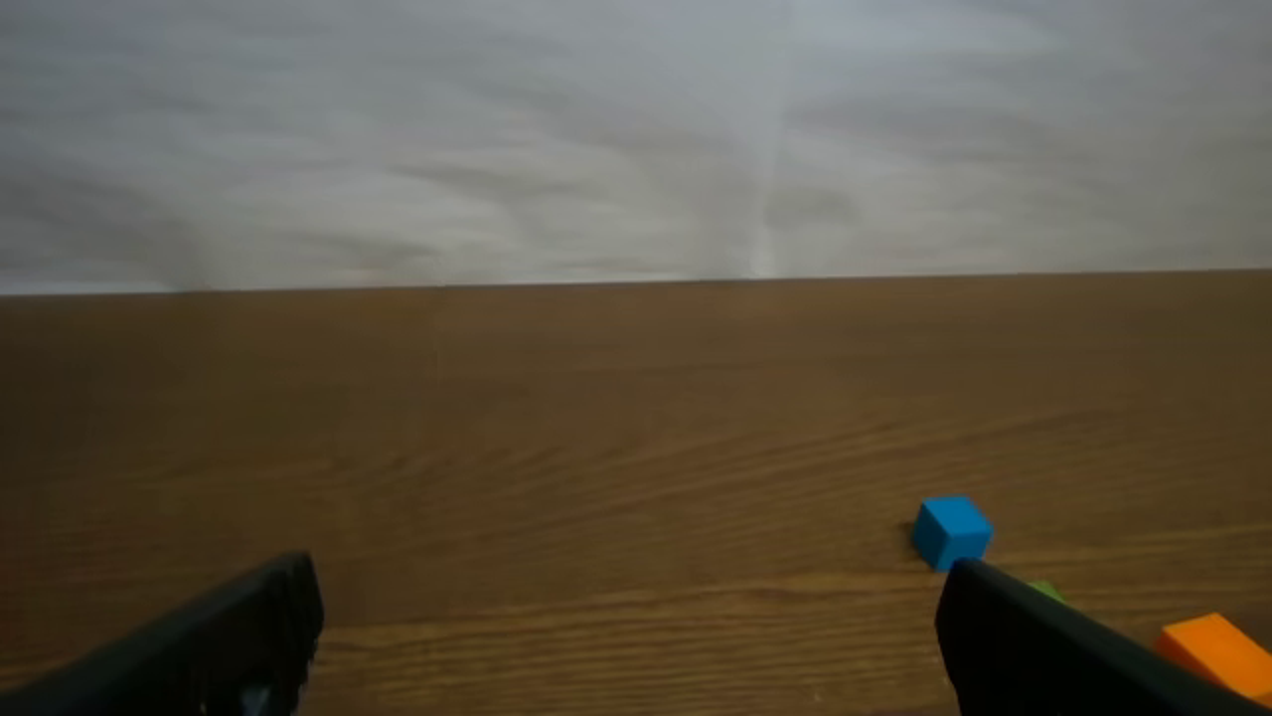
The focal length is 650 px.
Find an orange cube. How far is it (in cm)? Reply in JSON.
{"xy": [1215, 651], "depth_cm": 21.5}
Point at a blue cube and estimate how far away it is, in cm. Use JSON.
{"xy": [954, 532], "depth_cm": 33.0}
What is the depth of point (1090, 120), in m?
0.647
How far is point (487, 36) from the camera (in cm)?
52.4
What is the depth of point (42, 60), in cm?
48.1
